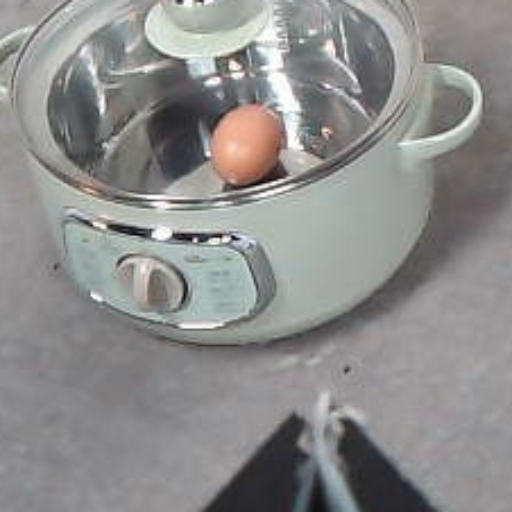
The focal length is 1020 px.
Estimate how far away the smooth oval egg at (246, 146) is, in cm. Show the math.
Real size: about 4.5 cm
Endpoints: (209, 146), (282, 146)
Size in pixels = 282 - 209 = 73 px
Distance from the camera = focal length * real size / size in pixels = 1020 * 4.5 / 73 = 62.9 cm
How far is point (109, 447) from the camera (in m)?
0.579
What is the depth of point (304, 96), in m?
0.660
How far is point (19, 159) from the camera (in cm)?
74.9
